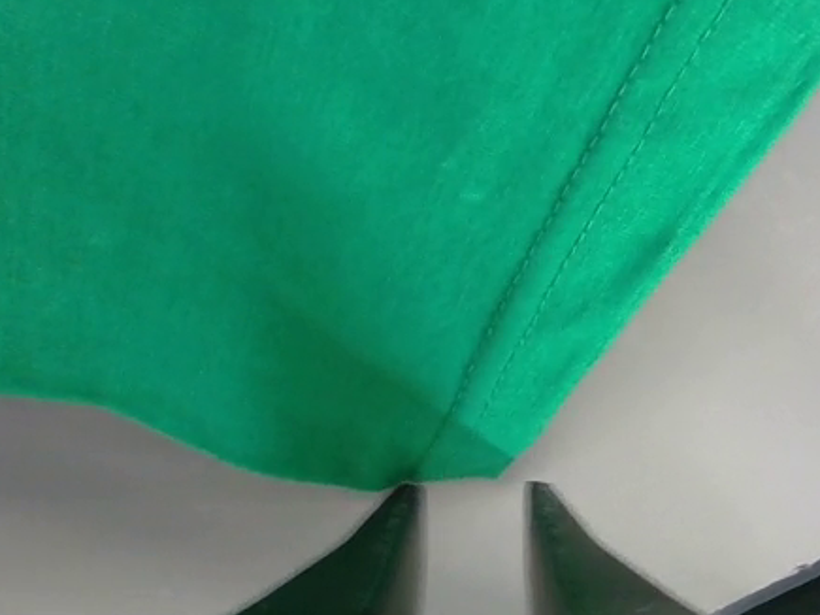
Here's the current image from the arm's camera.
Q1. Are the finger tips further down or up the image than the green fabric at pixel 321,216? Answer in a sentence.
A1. In the image, the finger tips appear further down.

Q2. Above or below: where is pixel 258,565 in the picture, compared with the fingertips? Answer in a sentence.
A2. Pixel 258,565 appears below the fingertips in the picture.

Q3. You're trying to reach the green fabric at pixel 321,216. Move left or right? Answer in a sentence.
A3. Relative to my fingers, the green fabric at pixel 321,216 is on my left.

